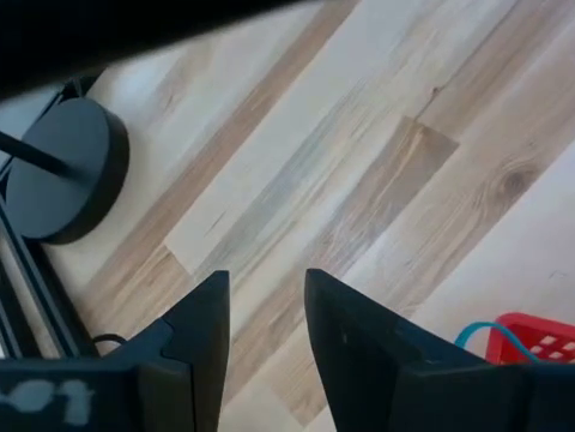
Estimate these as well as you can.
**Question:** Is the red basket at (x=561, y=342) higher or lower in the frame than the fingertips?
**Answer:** lower

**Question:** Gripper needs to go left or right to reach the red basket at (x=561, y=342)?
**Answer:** right

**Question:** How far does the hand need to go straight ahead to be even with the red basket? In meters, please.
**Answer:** around 0.028 m

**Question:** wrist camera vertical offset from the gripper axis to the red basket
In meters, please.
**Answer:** down 0.040 m

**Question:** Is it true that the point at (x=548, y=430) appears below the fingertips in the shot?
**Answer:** yes

